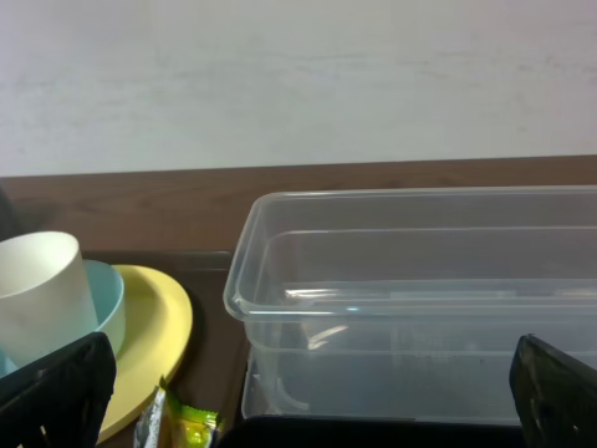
Could the gripper sweep through the whole right half of the photo and hit the part of the yellow plate at [157, 300]?
=> no
Should the operator aim the camera further left or right to frame the yellow plate at [157, 300] in the middle?
=> left
